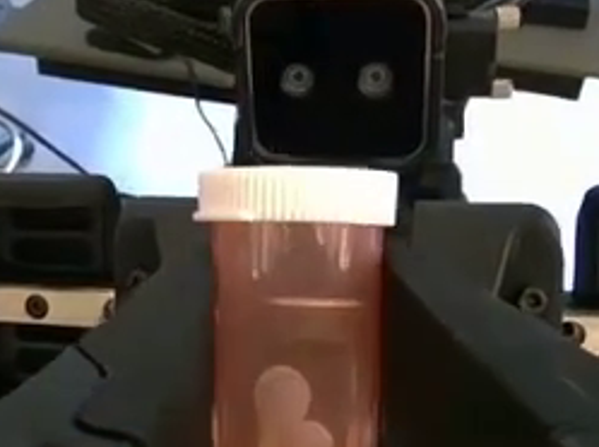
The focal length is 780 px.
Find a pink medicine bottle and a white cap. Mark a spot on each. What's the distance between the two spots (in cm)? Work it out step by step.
Pink medicine bottle: pixel (297, 217), depth ≈ 9.9 cm
White cap: pixel (253, 193), depth ≈ 9.9 cm
Gap across the image ≈ 0.6 cm
Depth gap = 9.9 - 9.9 = 0.0 cm
Distance = √(gap across the image² + depth gap²) = √(0.6² + 0.0²) = 0.6 cm
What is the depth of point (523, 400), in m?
0.065
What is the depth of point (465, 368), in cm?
7.5
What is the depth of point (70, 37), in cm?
102.8
